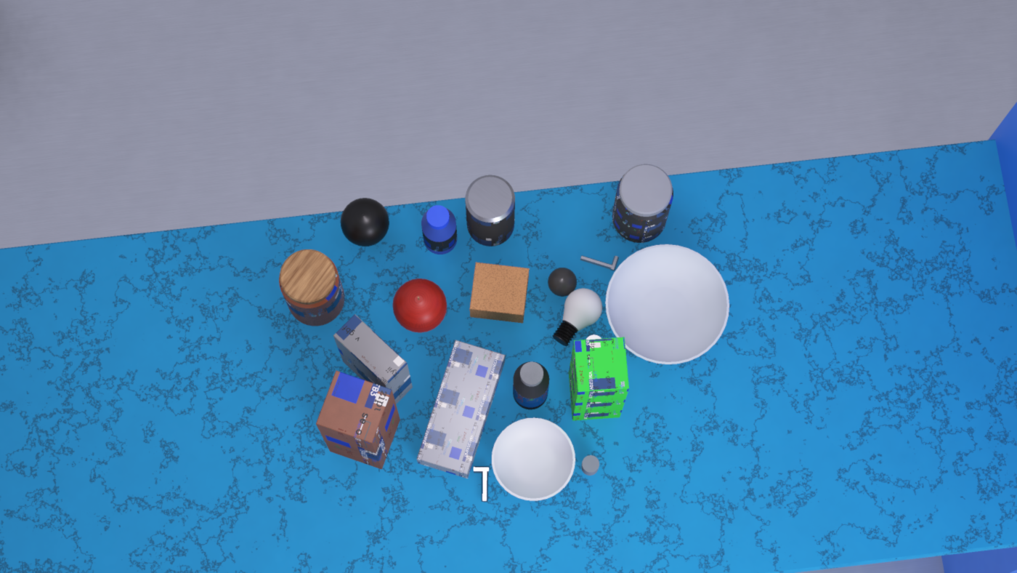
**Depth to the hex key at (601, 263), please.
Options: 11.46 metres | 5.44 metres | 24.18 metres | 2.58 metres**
2.58 metres

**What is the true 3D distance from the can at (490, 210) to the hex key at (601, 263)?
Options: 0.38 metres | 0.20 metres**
0.20 metres

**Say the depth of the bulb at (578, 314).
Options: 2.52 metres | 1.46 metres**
2.52 metres

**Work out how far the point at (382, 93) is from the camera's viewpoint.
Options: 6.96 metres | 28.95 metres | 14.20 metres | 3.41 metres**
3.41 metres

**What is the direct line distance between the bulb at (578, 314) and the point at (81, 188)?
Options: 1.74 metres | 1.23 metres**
1.23 metres

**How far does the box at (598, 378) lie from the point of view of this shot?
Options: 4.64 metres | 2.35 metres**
2.35 metres

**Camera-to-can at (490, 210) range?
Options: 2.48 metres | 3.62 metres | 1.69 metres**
2.48 metres

